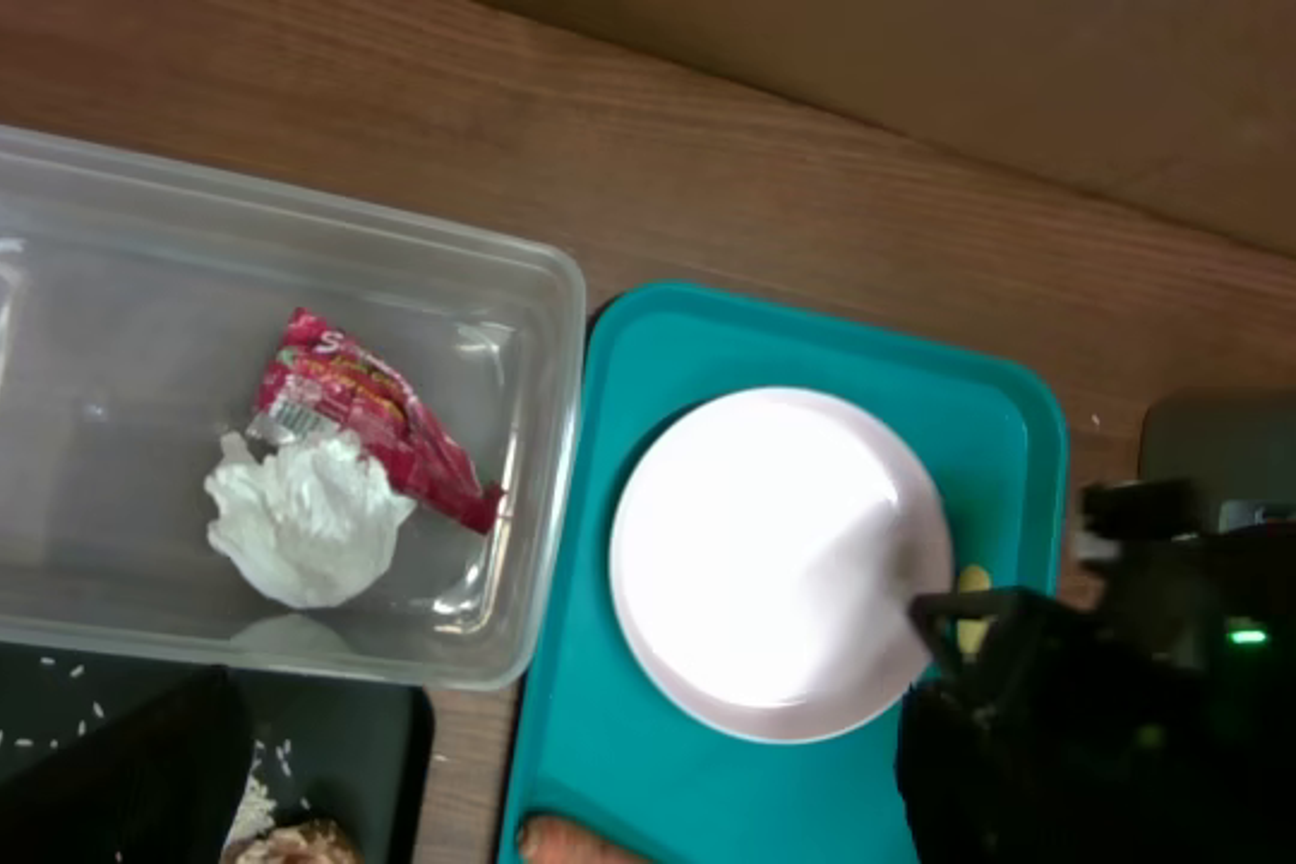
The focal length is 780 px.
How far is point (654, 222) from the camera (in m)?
0.453
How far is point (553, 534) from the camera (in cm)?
32.3
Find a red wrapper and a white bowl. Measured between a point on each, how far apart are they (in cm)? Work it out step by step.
Red wrapper: at (327, 385), depth ≈ 38.8 cm
White bowl: at (781, 531), depth ≈ 44.4 cm
Offset across the image ≈ 25.3 cm
Depth offset = 44.4 - 38.8 = 5.6 cm
Distance = sqrt(offset across the image^2 + depth offset^2) = sqrt(25.3^2 + 5.6^2) = 25.9 cm
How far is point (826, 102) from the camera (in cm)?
47.4
